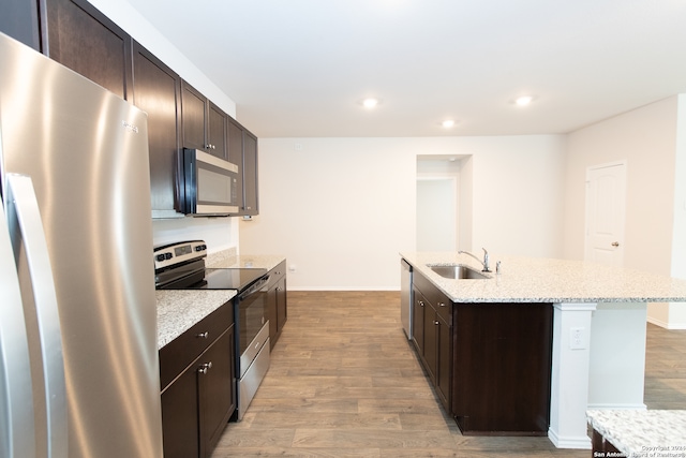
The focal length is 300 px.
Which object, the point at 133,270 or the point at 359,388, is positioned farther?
the point at 359,388

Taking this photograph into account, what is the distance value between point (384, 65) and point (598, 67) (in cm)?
190

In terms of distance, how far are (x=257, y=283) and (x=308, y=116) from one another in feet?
8.31

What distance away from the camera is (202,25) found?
1996 millimetres

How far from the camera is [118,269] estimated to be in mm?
805

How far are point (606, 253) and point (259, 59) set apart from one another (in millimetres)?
5036

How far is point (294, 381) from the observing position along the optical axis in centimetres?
242

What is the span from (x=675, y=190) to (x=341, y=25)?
4022 millimetres

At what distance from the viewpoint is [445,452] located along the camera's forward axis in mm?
1700

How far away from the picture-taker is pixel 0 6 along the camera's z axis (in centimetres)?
100

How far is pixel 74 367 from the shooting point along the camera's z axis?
26.1 inches

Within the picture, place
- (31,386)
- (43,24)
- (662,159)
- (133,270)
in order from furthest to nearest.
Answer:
(662,159), (43,24), (133,270), (31,386)

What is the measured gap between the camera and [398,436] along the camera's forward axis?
1.83 m

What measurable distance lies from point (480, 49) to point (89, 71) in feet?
8.25

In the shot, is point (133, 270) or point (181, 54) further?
point (181, 54)

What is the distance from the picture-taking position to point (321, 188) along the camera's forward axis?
5.15 m

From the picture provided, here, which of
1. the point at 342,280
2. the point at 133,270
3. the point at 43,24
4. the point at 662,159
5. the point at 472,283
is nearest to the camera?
the point at 133,270

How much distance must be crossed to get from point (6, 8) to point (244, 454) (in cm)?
222

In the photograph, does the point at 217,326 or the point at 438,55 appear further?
the point at 438,55

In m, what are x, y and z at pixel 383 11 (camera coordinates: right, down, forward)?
(0.25, -1.36, 1.87)

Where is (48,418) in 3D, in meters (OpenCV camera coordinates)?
(-0.57, 0.36, 0.57)

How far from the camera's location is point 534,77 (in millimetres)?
2834

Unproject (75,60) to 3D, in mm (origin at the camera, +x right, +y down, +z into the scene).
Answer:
(-1085, -683, 1213)
